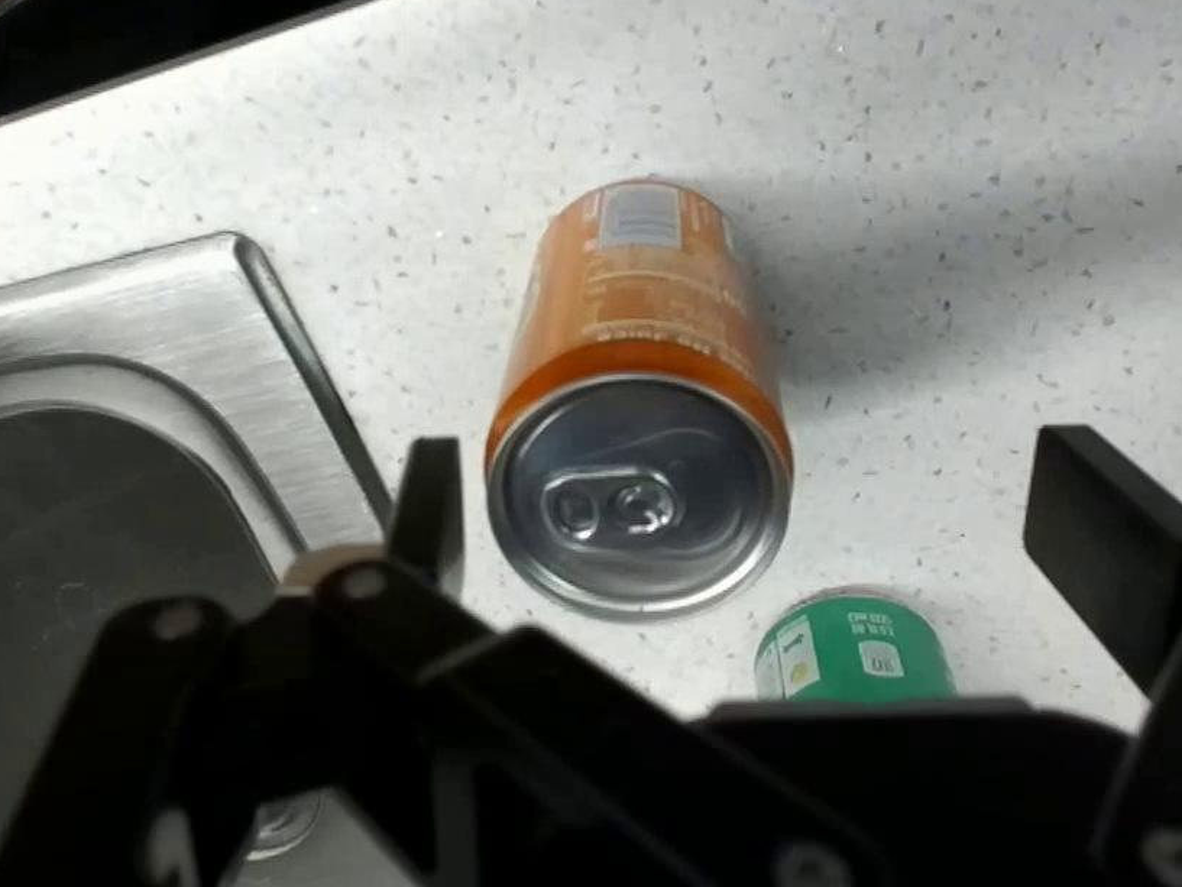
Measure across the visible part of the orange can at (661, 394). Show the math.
Actual size ≈ 5.2 cm
Edge pixels: (491, 426), (772, 375)
Size in pixels = √((772 − 491)² + (426 − 375)²) = 286 px
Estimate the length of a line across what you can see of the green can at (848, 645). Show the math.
Actual size ≈ 5.0 cm
Edge pixels: (760, 645), (939, 645)
Size in pixels = 939 − 760 = 179 px
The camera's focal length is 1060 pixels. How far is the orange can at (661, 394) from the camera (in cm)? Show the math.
Depth = focal length × actual size ÷ size in pixels = 1060 × 5.2 ÷ 286 = 19.3 cm
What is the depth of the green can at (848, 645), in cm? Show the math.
Depth = focal length × actual size ÷ size in pixels = 1060 × 5.0 ÷ 179 = 29.6 cm
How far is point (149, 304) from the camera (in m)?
0.29
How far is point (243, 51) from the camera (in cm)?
26.2
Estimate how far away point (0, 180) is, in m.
0.28
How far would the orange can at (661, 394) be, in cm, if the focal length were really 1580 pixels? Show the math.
Depth = focal length × actual size ÷ size in pixels = 1580 × 5.2 ÷ 286 = 28.7 cm
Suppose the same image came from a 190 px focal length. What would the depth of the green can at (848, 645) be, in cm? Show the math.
Depth = focal length × actual size ÷ size in pixels = 190 × 5.0 ÷ 179 = 5.3 cm
